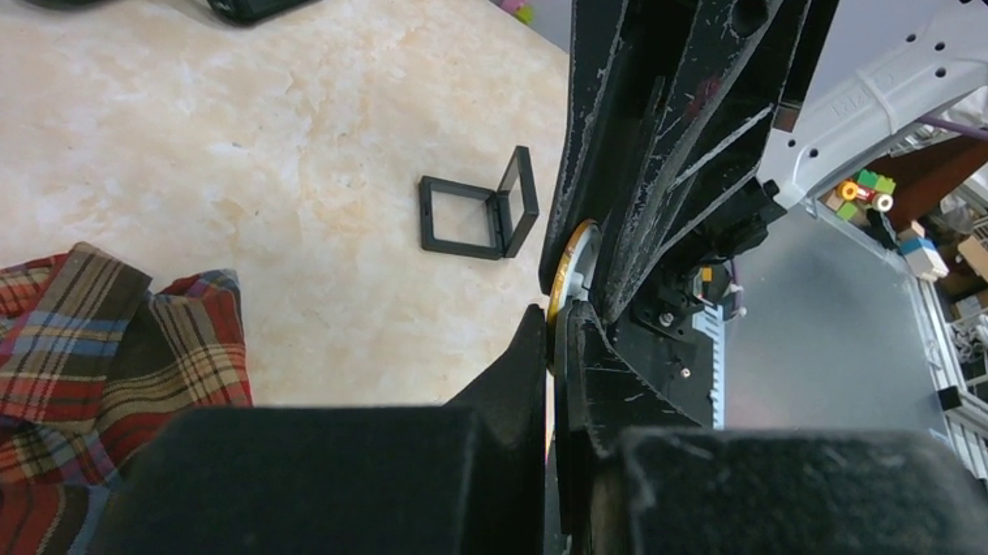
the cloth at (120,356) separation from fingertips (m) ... 0.256
